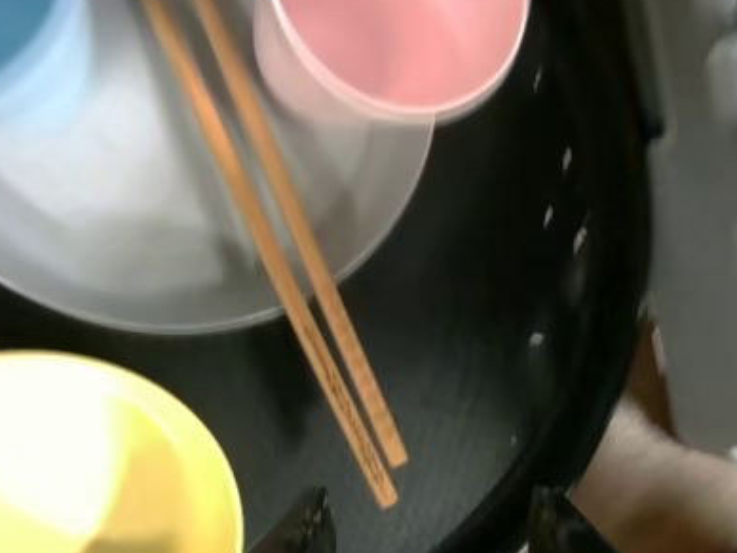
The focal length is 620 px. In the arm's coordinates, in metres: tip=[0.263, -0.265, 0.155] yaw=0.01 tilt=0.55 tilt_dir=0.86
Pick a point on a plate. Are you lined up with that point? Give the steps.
Plate: pixel (82, 206)
Spot straight below the gripper: (280, 360)
Offset right in the image ≈ -0.068 m
Offset up in the image ≈ 0.058 m
Image right, in the arm's axes = (cos(yaw), sin(yaw)) = (cos(0.01), sin(0.01)) = (1.000, 0.010)
Image up, in the arm's axes = (-sin(yaw), cos(yaw)) = (-0.010, 1.000)
Move = offset right × image right + offset up × image up = -0.068 × (1.000, 0.010) + 0.058 × (-0.010, 1.000) = (-0.069, 0.057) m
New position = tip + move = (0.263, -0.265) + (-0.069, 0.057) = (0.194, -0.208) m
Length of the move = √((-0.069)² + 0.057²) = 0.089 m
Lined up (within 0.02 m)? 0.089 ≥ 0.02, so no
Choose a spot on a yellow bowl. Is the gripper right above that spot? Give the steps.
Yellow bowl: pixel (37, 500)
Spot straight below the gripper: (280, 360)
Offset right in the image ≈ -0.084 m
Offset up in the image ≈ -0.046 m
Image right, in the arm's axes = (cos(yaw), sin(yaw)) = (cos(0.01), sin(0.01)) = (1.000, 0.010)
Image up, in the arm's axes = (-sin(yaw), cos(yaw)) = (-0.010, 1.000)
Move = offset right × image right + offset up × image up = -0.084 × (1.000, 0.010) + (-0.046) × (-0.010, 1.000) = (-0.084, -0.047) m
New position = tip + move = (0.263, -0.265) + (-0.084, -0.047) = (0.179, -0.312) m
Length of the move = √((-0.084)² + (-0.047)²) = 0.096 m
Lined up (within 0.02 m)? 0.096 ≥ 0.02, so no
